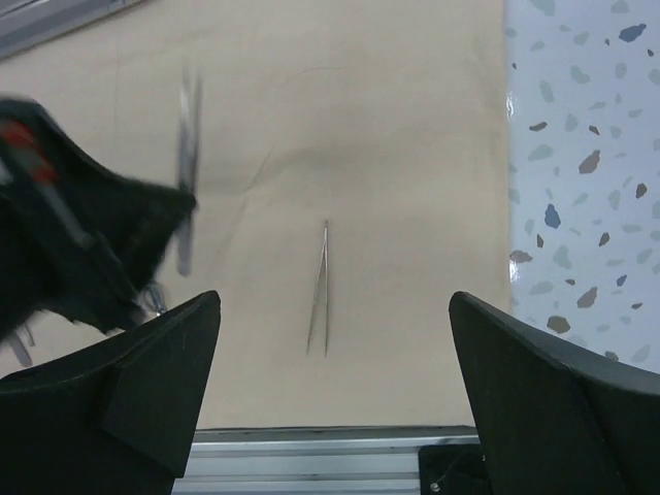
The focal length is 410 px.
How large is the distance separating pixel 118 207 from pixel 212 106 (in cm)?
20.8

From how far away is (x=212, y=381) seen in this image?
411 millimetres

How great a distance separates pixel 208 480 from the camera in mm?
437

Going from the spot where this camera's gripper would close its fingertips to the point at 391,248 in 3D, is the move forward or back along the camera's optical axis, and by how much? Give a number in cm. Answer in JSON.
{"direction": "forward", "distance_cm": 21.8}

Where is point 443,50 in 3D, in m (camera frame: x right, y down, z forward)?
(0.087, -0.168, 0.331)

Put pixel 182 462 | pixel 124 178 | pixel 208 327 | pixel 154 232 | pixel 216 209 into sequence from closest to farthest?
pixel 182 462 → pixel 208 327 → pixel 124 178 → pixel 154 232 → pixel 216 209

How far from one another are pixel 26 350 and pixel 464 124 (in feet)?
1.624

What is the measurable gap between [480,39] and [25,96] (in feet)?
1.349

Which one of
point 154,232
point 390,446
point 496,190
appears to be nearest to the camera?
point 154,232

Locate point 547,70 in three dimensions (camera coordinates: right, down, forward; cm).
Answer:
(17.1, -15.0, 32.9)

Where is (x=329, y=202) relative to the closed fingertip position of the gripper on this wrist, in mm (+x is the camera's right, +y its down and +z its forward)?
(-6, -64, 215)

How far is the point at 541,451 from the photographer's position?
8.4 cm

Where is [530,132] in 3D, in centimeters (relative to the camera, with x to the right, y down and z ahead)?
(16.2, -10.2, 34.0)

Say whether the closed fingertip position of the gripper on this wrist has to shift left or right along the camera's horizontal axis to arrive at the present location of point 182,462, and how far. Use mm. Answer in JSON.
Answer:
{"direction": "left", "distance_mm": 43}

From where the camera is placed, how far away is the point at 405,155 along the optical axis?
1.148 ft

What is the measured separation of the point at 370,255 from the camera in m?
0.370

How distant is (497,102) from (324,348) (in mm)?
267

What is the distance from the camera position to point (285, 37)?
1.122 feet

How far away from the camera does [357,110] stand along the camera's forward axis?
34.7 cm

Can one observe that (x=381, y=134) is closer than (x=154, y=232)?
No

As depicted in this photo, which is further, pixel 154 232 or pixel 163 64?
pixel 163 64

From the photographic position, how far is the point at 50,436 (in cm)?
6.2

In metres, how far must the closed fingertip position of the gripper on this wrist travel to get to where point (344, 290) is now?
0.230

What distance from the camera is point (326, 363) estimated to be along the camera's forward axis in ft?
1.296

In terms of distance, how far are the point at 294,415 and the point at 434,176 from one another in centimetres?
26.9

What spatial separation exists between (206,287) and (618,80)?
1.313 feet

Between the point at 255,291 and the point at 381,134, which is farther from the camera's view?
the point at 255,291
